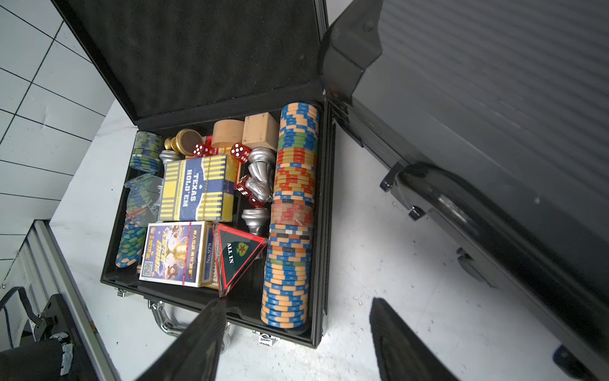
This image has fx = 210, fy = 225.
Camera-to-spot at pixel (57, 274) range? Round it.
14 inches
Which object lies further away from the lens, the spot at pixel (189, 171) or the spot at pixel (157, 365)?
The spot at pixel (189, 171)
How far is it from the spot at pixel (189, 171) over to the spot at pixel (231, 246)? Round it.
4 inches
Which one is deeper in the image, the spot at pixel (510, 275) or the spot at pixel (396, 59)?
The spot at pixel (396, 59)
What is the distance between the camera and the spot at pixel (231, 246)? Round it.
8 inches
Does the spot at pixel (284, 354) fall at a range of less than 4 inches from the camera? (Y/N)
N
Please give distance of the spot at pixel (157, 365) from the spot at pixel (510, 275). Round it.
5 inches
Work out how far the spot at pixel (57, 274) is from the spot at pixel (396, 59). Round it.
23 inches
